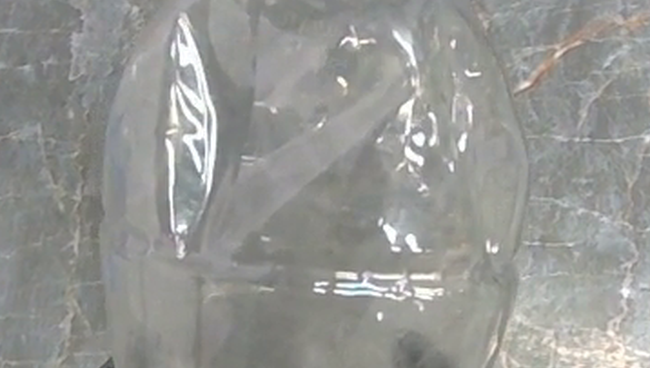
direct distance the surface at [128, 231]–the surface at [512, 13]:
23.5 centimetres
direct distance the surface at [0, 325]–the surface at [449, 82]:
22.0 centimetres
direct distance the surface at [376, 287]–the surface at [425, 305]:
0.6 centimetres
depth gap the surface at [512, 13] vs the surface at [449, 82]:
20.4 centimetres
